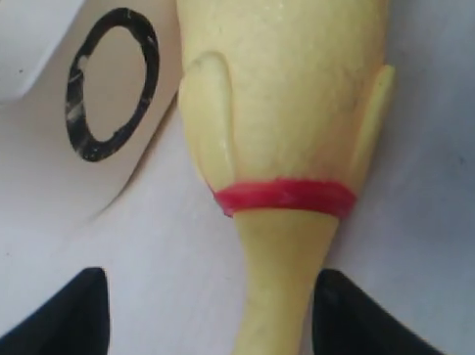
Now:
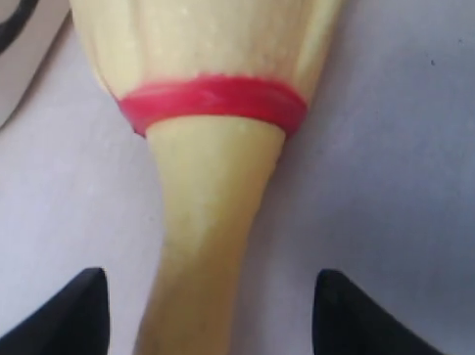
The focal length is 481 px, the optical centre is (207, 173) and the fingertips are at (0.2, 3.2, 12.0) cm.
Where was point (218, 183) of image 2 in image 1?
[287, 258]
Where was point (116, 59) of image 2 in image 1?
[215, 164]
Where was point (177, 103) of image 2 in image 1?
[259, 198]
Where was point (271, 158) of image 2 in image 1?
[328, 239]
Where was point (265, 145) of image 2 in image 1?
[324, 229]
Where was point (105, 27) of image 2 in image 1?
[208, 142]
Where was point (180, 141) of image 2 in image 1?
[260, 225]
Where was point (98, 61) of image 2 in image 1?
[201, 164]
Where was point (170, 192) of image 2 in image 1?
[251, 263]
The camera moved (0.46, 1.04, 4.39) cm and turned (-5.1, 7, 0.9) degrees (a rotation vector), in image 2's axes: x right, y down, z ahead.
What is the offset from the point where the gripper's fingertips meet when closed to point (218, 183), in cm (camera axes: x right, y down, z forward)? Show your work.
Same point in image 1: (287, 258)
Lens distortion: small
Corrected for the turn = (287, 258) rotated by (5.1, -7, -0.9) degrees = (228, 213)
Parallax in y = 213 - 183 = 30 px
Pixels from centre = 213 - 173 = 40 px
Depth = (focal length · move down - pixels from centre · move ahead) / parallax = (481 · 1.04 - 40 · 4.39) / 30 = (500.24 - 175.6) / 30 = 324.64 / 30 = 10.8 cm
Right of the camera = (x - centre x) · depth / focal length = (218 - 207) · 10.8 / 481 = 0.2 cm
Down from the camera = (y - centre y) · depth / focal length = (183 - 173) · 10.8 / 481 = 0.2 cm
Offset = (right, down, depth) - fingertips = (0.2, 0.2, 10.8) - (0.2, 3.2, 12.0) = (0.0, -3.0, -1.2) cm
Between the fingers? no
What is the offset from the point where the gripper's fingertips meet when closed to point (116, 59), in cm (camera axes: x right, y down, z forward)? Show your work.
Same point in image 1: (215, 164)
Lens distortion: small
Corrected for the turn = (215, 164) rotated by (5.1, -7, -0.9) degrees = (155, 121)
Parallax in y = 121 - 59 = 62 px
Pixels from centre = 121 - 173 = -52 px
Depth = (focal length · move down - pixels from centre · move ahead) / parallax = (481 · 1.04 - (-52) · 4.39) / 62 = (500.24 - (-228.28)) / 62 = 728.52 / 62 = 11.8 cm
Right of the camera = (x - centre x) · depth / focal length = (116 - 207) · 11.8 / 481 = -2.2 cm
Down from the camera = (y - centre y) · depth / focal length = (59 - 173) · 11.8 / 481 = -2.8 cm
Offset = (right, down, depth) - fingertips = (-2.2, -2.8, 11.8) - (0.2, 3.2, 12.0) = (-2.4, -6.0, -0.2) cm
Between the fingers? no
